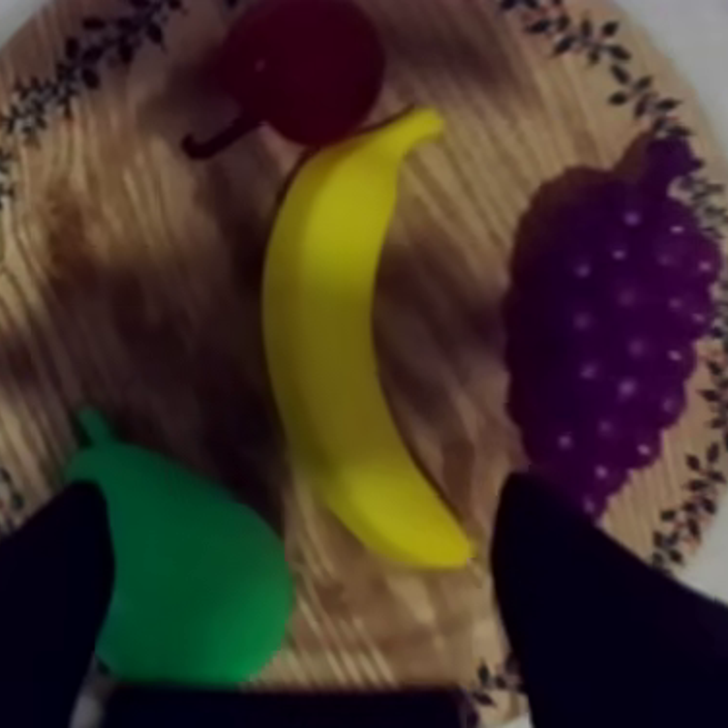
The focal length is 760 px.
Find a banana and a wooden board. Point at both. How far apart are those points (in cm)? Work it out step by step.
Banana: pixel (349, 454), depth ≈ 21.0 cm
Wooden board: pixel (78, 283), depth ≈ 22.1 cm
Gap in the image plane ≈ 9.7 cm
Depth gap = 22.1 − 21.0 = 1.1 cm
Straight-line distance = √(gap in the image plane² + depth gap²) = √(9.7² + 1.1²) = 9.8 cm
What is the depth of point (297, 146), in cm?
22.8
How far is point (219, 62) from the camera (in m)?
0.200
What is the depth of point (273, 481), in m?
0.243
